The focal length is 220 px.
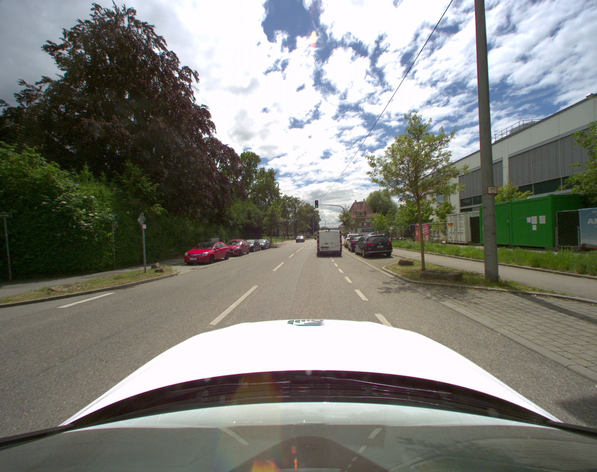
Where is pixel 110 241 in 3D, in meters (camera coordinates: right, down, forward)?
(-10.40, 0.35, 12.11)

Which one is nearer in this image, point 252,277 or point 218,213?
point 252,277

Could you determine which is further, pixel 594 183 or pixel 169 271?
pixel 594 183

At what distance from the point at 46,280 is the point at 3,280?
1.78 metres

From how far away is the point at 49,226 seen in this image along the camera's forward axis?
10.1 m

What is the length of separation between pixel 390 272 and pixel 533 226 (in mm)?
10937

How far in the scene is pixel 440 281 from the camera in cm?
650

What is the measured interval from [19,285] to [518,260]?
18.8 metres

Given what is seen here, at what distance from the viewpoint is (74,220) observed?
1065cm

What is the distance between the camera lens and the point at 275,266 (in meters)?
11.0

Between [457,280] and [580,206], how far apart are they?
39.5ft

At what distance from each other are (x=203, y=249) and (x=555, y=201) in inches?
804

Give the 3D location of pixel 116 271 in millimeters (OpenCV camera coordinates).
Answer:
(-9647, 1866, 11591)

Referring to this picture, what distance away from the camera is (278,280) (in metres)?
7.60

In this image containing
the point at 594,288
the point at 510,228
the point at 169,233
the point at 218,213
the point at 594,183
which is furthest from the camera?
the point at 218,213

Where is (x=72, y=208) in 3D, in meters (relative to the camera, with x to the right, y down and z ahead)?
(-11.10, -1.24, 10.76)

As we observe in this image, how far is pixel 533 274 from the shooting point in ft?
21.5

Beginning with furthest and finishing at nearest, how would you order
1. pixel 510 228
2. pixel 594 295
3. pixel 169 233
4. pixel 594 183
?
pixel 169 233 → pixel 510 228 → pixel 594 183 → pixel 594 295

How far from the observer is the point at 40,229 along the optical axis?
9.96 m

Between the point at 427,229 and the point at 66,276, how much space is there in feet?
94.2

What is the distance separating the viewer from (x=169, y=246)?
1686cm

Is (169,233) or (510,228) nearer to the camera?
(510,228)

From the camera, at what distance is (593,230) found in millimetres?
10175
